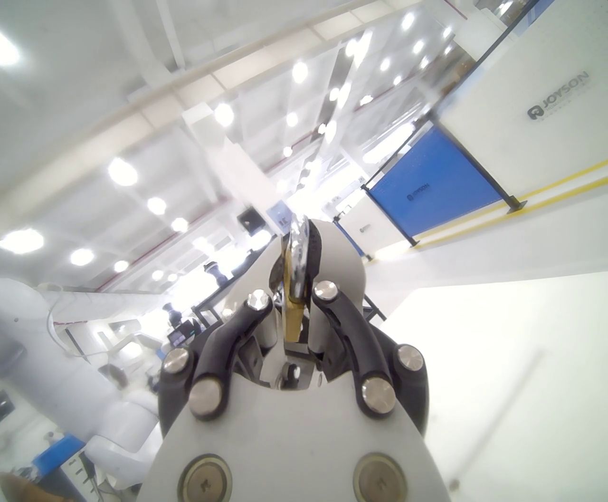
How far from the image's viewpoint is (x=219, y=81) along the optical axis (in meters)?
2.582

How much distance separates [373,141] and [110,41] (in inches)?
209.98

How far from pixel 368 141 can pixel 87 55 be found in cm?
545.2

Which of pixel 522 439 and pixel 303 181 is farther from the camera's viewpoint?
pixel 303 181

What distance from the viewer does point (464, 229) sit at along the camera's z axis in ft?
7.900

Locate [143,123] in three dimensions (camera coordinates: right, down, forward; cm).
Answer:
(-166.1, -129.6, 241.0)

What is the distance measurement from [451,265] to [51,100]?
404.0cm

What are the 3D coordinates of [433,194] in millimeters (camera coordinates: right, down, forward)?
(1612, -566, 2619)

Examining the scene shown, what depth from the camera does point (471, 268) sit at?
1.776 meters

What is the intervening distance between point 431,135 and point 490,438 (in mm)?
2592

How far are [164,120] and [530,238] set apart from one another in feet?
11.444

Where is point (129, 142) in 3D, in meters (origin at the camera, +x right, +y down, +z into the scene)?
(-1.778, -1.066, 2.361)

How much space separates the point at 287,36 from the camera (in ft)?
9.141

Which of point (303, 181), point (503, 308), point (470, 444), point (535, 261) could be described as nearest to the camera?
point (470, 444)

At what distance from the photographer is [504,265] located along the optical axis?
1.508 meters

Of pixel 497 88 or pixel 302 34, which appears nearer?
pixel 497 88

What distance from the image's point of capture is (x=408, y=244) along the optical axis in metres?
3.442

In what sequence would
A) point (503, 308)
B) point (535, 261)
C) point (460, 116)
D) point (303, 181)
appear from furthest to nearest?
point (303, 181) > point (460, 116) > point (535, 261) > point (503, 308)

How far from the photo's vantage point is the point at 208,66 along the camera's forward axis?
2568mm

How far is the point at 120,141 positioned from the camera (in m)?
2.349

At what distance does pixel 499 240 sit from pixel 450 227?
39.10 inches

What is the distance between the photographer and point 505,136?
1677 millimetres

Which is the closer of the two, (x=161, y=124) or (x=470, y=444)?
(x=470, y=444)
